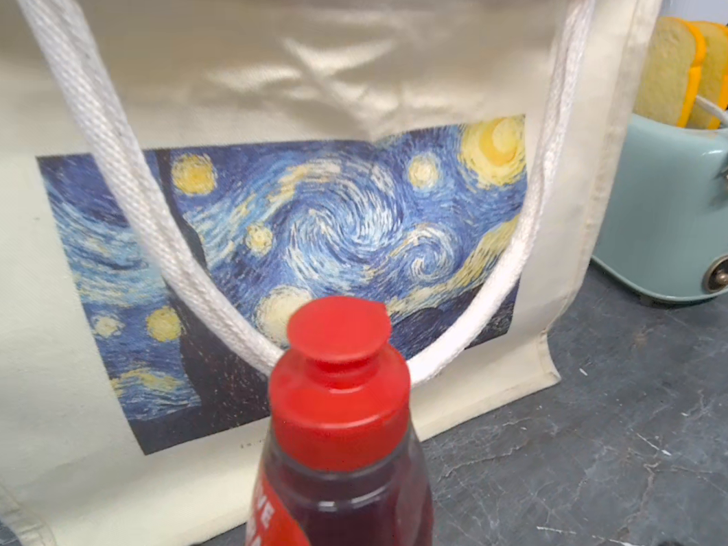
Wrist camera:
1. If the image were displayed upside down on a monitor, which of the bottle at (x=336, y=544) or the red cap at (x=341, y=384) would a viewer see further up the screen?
the bottle
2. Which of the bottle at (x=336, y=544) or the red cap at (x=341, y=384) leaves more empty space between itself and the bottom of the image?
the red cap
